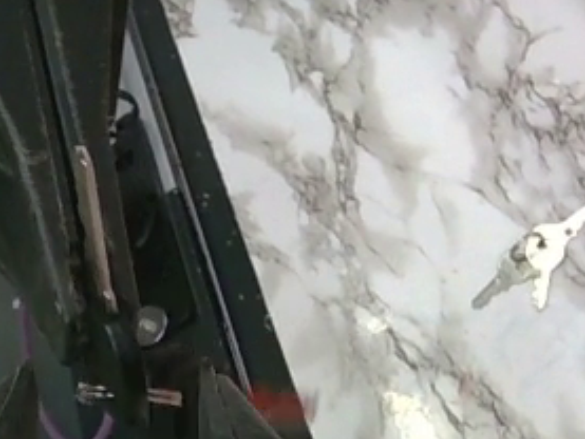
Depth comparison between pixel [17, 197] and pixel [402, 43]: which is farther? Pixel [402, 43].
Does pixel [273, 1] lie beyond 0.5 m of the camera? Yep.
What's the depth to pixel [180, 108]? 0.648 m.
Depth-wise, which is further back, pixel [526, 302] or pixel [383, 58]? Pixel [383, 58].
